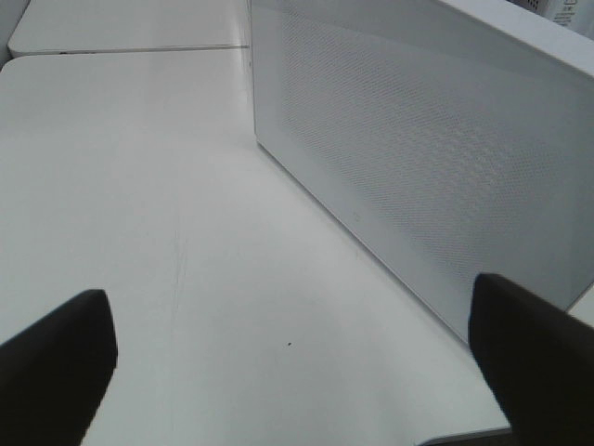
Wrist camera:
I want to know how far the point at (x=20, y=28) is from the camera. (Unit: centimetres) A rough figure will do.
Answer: 73 centimetres
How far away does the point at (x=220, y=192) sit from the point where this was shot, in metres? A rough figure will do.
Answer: 0.50 metres
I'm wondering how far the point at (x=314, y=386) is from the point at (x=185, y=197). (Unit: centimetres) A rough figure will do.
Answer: 24 centimetres
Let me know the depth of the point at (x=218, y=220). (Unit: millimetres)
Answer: 477 millimetres
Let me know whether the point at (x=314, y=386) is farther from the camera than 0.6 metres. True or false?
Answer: false
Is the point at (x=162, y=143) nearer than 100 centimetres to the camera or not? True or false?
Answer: true
